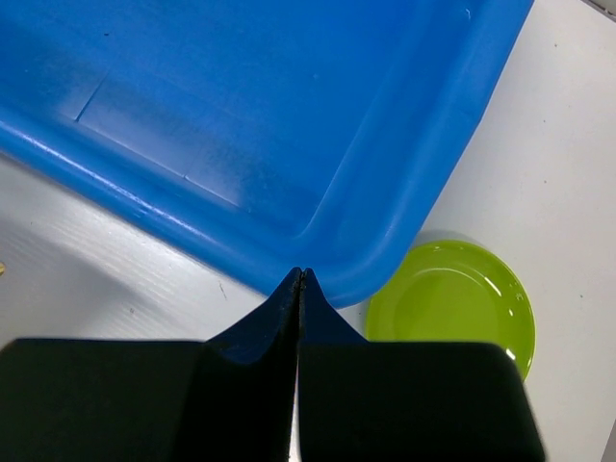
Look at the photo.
<question>What depth does the camera see the lime-green plate at <451, 306> at? (Unit: centimeters) Roughly is fine. Say it as you would aloud.</question>
<answer>Thirty-three centimetres</answer>
<question>Could you tell me how far apart the point at <127, 41> and the lime-green plate at <451, 306> really are? (Unit: centimeters) Roughly is fine. Say it as you would aloud.</question>
<answer>Thirty-seven centimetres</answer>
<question>How far are the point at <227, 64> and the point at <57, 76> from each other? (Unit: centimeters) Roughly is fine. Say it as you would aloud.</question>
<answer>Fourteen centimetres</answer>
<question>Say whether the point at <289, 208> is located less than 80 centimetres from the camera that shot this. Write 1 for yes and 0 for no.</question>
<answer>1</answer>
<question>What's the depth of the point at <385, 79> in this frame? (Unit: centimeters) Roughly is fine. Say it as you would aloud.</question>
<answer>Thirty-six centimetres</answer>
<question>What distance is the point at <152, 21> from the camera at? (Unit: centimeters) Roughly is fine. Say it as you would aloud.</question>
<answer>Thirty-three centimetres</answer>
<question>How much is the distance from the point at <385, 79> to the point at <152, 21>? (Unit: centimeters) Roughly is fine. Say it as you would aloud.</question>
<answer>Twenty-two centimetres</answer>
